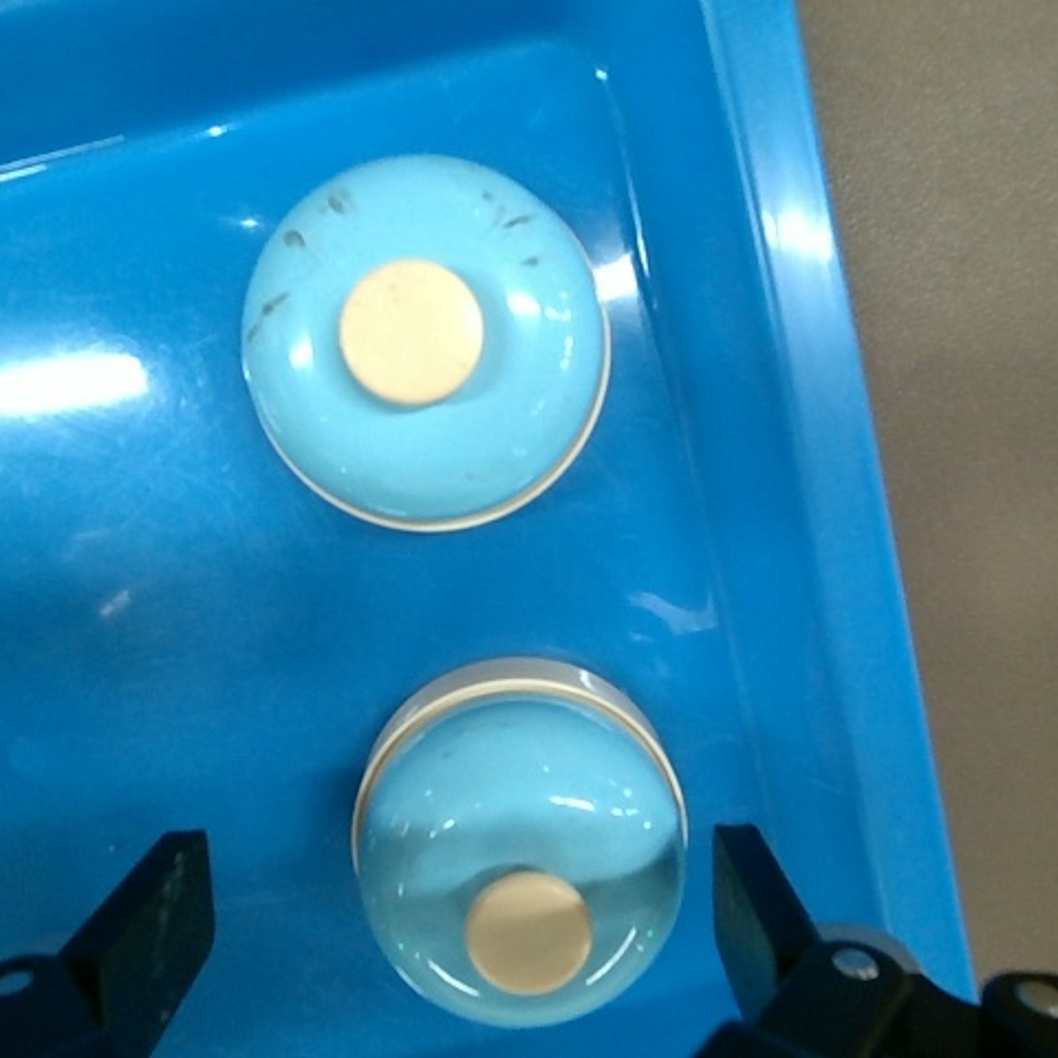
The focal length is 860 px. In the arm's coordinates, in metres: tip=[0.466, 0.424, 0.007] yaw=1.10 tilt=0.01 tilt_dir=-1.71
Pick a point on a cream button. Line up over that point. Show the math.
Cream button: at (530, 935)
Spot straight below the gripper: (462, 843)
Offset right in the image ≈ 0.013 m
Offset up in the image ≈ -0.001 m
Image right, in the arm's axes = (cos(yaw), sin(yaw)) = (cos(1.10), sin(1.10)) = (0.454, 0.891)
Image up, in the arm's axes = (-sin(yaw), cos(yaw)) = (-0.891, 0.454)
Move = offset right * image right + offset up * image up = 0.013 * (0.454, 0.891) + (-0.001) * (-0.891, 0.454) = (0.007, 0.011) m
Target = tip + move = (0.466, 0.424) + (0.007, 0.011) = (0.473, 0.435) m
Distance to move = sqrt(0.007^2 + 0.011^2) = 0.013 m
Lined up already (within 0.02 m)? 0.013 < 0.02, so yes
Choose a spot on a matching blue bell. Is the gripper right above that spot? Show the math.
Matching blue bell: at (426, 340)
Spot straight below the gripper: (462, 843)
Offset right in the image ≈ 0.000 m
Offset up in the image ≈ 0.091 m
Image right, in the arm's axes = (cos(yaw), sin(yaw)) = (cos(1.10), sin(1.10)) = (0.454, 0.891)
Image up, in the arm's axes = (-sin(yaw), cos(yaw)) = (-0.891, 0.454)
Move = offset right * image right + offset up * image up = 0.000 * (0.454, 0.891) + 0.091 * (-0.891, 0.454) = (-0.081, 0.041) m
Target = tip + move = (0.466, 0.424) + (-0.081, 0.041) = (0.385, 0.465) m
Distance to move = sqrt((-0.081)^2 + 0.041^2) = 0.091 m
Lined up (within 0.02 m)? 0.091 >= 0.02, so no
